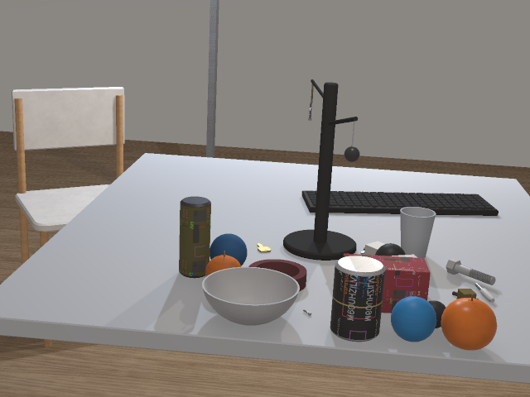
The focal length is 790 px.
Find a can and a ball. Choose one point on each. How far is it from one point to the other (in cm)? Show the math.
Can: at (195, 236), depth ≈ 133.2 cm
Ball: at (229, 247), depth ≈ 136.0 cm
Offset in the image plane ≈ 6.1 cm
Depth offset = 136.0 − 133.2 = 2.8 cm
Distance = √(offset in the image plane² + depth offset²) = √(6.1² + 2.8²) = 6.7 cm
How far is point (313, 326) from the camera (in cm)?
119.8
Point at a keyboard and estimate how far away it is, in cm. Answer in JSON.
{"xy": [401, 200], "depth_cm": 181.6}
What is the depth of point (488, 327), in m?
1.112
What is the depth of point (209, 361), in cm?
273.8
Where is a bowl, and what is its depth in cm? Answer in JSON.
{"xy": [250, 292], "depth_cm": 126.9}
